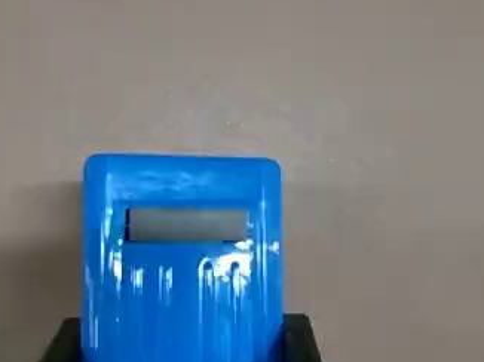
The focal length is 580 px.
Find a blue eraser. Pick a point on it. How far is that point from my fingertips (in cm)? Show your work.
Where the fingertips would meet: pixel (190, 337), depth ≈ 15.6 cm
Blue eraser: pixel (181, 295), depth ≈ 13.7 cm
Ahead = object depth − fingertip depth = 13.7 − 15.6 = -1.9 cm
Right of the fingertips ≈ -0.1 cm
Down from the fingertips ≈ -1.6 cm
Distance = √(ahead² + right² + down²) = √((-1.9)² + (-0.1)² + (-1.6)²) = 2.5 cm
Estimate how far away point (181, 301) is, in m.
0.137
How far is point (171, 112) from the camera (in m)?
0.209
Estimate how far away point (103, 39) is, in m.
0.208
